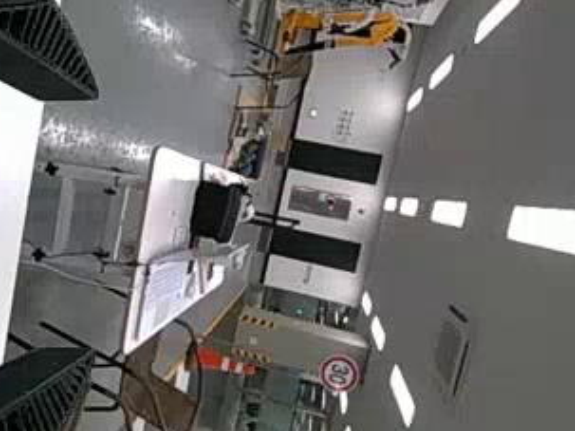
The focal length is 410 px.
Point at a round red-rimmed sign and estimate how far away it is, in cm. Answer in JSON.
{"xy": [338, 367], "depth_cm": 479.5}
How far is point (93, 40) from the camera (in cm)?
188.2
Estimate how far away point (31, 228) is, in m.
1.72
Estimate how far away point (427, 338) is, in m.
4.85
